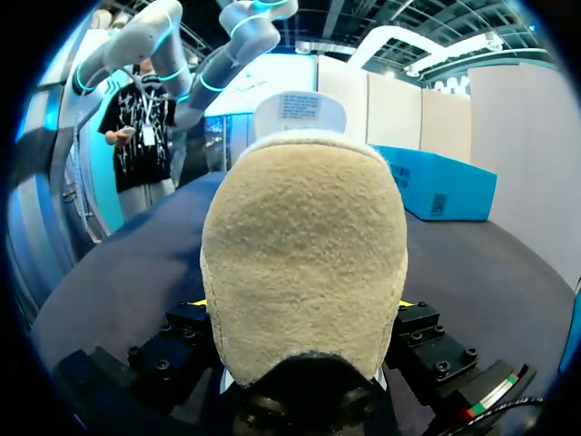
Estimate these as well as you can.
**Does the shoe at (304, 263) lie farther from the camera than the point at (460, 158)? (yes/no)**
No.

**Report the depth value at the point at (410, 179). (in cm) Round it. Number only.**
38

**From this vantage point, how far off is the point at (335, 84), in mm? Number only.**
1575

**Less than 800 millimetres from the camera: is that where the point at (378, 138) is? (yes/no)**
No.

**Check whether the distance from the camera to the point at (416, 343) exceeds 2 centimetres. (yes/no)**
Yes.

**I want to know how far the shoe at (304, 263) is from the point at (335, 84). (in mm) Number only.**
2120

